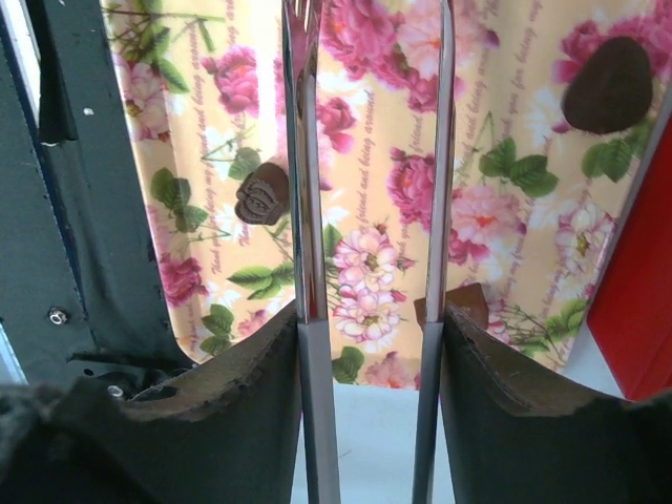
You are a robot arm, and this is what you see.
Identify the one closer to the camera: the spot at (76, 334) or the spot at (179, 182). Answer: spot at (179, 182)
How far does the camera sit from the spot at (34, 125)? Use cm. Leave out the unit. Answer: 22.0
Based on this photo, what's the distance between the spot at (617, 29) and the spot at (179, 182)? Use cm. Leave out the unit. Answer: 20.0
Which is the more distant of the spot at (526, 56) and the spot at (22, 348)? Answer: spot at (22, 348)
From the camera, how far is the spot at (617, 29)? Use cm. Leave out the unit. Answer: 16.3
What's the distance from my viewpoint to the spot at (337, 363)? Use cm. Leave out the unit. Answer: 26.4
